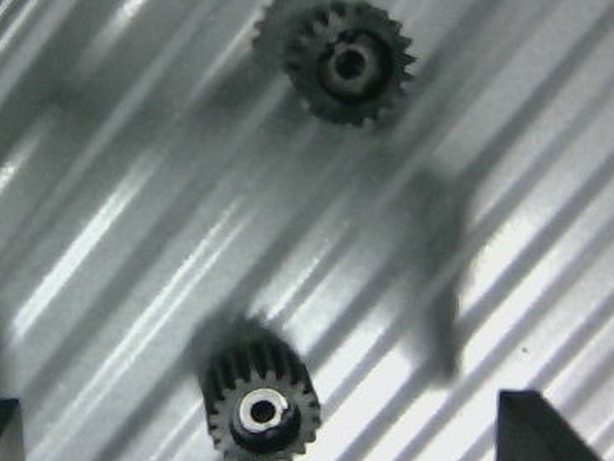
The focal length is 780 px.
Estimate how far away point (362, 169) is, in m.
0.145
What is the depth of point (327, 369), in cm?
15.2
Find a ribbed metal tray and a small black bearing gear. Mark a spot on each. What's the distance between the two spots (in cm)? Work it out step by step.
Ribbed metal tray: at (37, 172), depth ≈ 14.3 cm
Small black bearing gear: at (263, 404), depth ≈ 14.7 cm
Gap in the image plane ≈ 6.0 cm
Depth gap = 14.7 - 14.3 = 0.4 cm
Total distance = √(gap in the image plane² + depth gap²) = √(6.0² + 0.4²) = 6.0 cm
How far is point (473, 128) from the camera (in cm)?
14.5
